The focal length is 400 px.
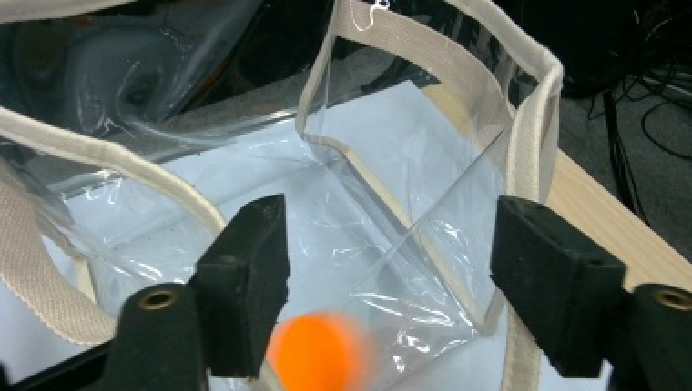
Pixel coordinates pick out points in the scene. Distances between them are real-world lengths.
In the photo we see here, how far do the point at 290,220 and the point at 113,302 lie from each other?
0.472ft

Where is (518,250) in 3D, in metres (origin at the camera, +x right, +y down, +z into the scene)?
(0.039, 0.012, 0.089)

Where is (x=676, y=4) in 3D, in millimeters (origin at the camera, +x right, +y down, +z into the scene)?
(1162, -672, 1358)

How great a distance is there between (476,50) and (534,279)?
0.17 metres

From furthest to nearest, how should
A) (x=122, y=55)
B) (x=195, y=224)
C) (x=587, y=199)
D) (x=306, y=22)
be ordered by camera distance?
(x=587, y=199) > (x=195, y=224) > (x=306, y=22) > (x=122, y=55)

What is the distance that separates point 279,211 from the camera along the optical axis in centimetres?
9.1

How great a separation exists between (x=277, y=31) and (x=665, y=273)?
373 millimetres

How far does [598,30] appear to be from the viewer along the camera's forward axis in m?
1.27

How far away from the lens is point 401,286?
0.30m

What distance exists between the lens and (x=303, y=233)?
0.33 m

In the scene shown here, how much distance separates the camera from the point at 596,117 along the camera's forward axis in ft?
4.46

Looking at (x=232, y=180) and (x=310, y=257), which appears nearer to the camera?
(x=310, y=257)

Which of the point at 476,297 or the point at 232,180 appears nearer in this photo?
the point at 476,297

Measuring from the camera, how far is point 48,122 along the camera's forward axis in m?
0.21

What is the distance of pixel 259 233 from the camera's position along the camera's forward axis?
80 mm

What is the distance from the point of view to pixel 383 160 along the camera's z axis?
0.38 m

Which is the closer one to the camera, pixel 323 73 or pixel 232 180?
pixel 323 73

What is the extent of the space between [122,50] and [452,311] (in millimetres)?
267

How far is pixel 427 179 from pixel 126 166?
0.27m

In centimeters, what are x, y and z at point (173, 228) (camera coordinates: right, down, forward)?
(-14.4, 2.8, 33.5)

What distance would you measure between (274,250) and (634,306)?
67 millimetres

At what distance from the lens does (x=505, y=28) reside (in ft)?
0.58

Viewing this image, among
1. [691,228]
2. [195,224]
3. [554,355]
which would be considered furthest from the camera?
[691,228]
